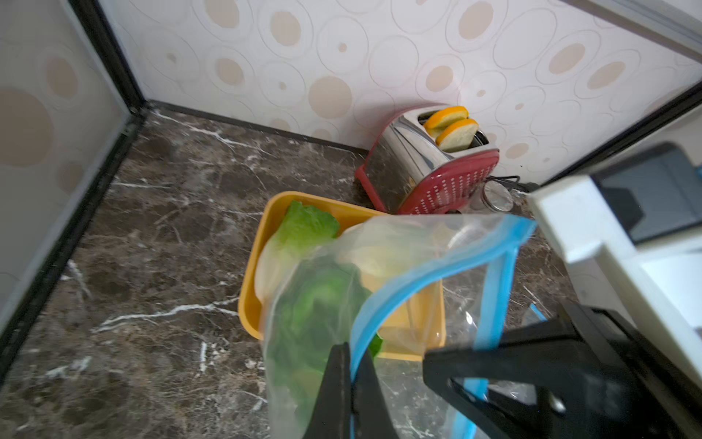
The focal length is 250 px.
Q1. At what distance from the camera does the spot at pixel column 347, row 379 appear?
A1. 2.9 in.

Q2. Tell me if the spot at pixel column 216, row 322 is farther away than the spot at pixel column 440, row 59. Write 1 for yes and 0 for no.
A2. 0

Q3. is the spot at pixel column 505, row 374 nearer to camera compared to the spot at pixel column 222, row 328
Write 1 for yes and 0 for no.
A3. 1

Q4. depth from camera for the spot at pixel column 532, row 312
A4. 23.3 in.

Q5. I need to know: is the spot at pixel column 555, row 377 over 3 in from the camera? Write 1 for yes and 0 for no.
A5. 1

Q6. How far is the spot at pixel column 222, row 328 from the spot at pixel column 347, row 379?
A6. 16.1 in.

